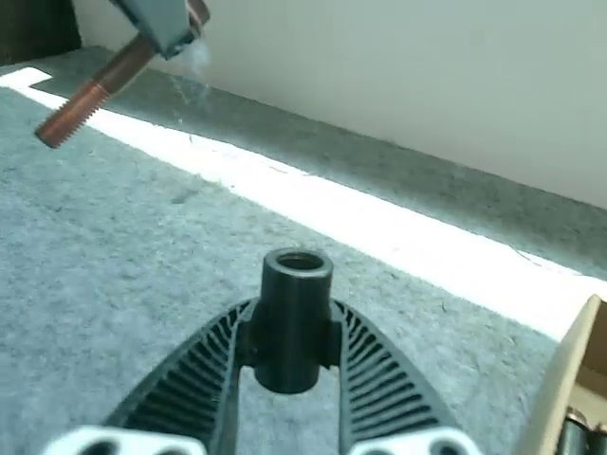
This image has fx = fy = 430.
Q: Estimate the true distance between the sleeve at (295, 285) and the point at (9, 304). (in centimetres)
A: 25.3 centimetres
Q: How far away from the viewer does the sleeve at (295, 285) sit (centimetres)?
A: 10.6 centimetres
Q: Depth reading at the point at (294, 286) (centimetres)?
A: 10.7 centimetres
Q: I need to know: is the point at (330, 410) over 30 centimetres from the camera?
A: No
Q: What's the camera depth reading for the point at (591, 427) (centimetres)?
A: 23.2 centimetres
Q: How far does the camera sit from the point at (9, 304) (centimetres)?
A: 27.1 centimetres
